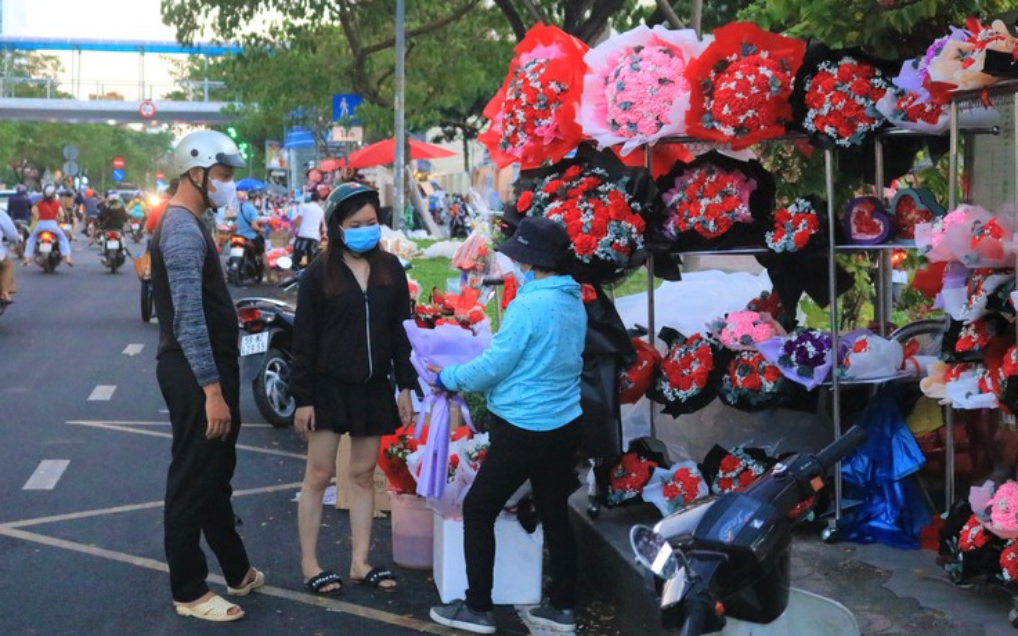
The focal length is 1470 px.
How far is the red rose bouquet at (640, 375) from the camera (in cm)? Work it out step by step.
Endpoints: (643, 338), (622, 404)
Real size ≈ 35.8 cm
Apparent size = √((643 − 622)² + (404 − 338)²) = 69 px
Depth = focal length × real size / apparent size = 1470 × 35.8 / 69 = 762.7 cm
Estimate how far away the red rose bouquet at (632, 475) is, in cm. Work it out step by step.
Endpoints: (641, 455), (615, 505)
Real size ≈ 28.7 cm
Apparent size = √((641 − 615)² + (505 − 455)²) = 56 px
Depth = focal length × real size / apparent size = 1470 × 28.7 / 56 = 753.4 cm
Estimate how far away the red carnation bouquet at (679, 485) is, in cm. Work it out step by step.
Endpoints: (643, 501), (700, 471)
Real size ≈ 32.5 cm
Apparent size = √((700 − 643)² + (501 − 471)²) = 64 px
Depth = focal length × real size / apparent size = 1470 × 32.5 / 64 = 746.5 cm
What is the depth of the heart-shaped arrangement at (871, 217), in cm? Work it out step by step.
Endpoints: (842, 220), (893, 220)
Real size ≈ 24.9 cm
Apparent size = 893 − 842 = 51 px
Depth = focal length × real size / apparent size = 1470 × 24.9 / 51 = 717.7 cm
